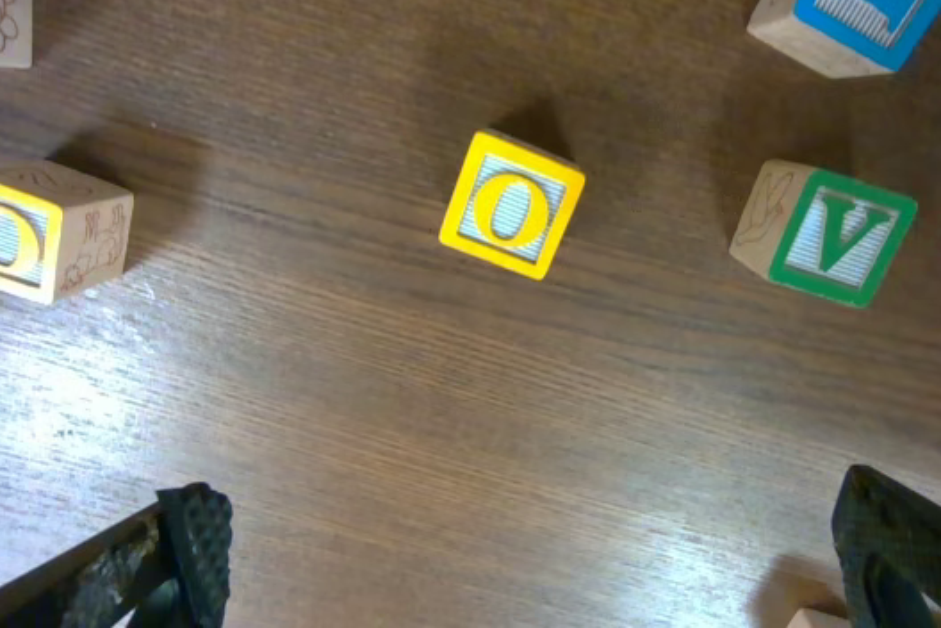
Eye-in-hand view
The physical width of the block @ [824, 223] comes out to 4.0 cm.
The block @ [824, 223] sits 14.7 cm from the camera.
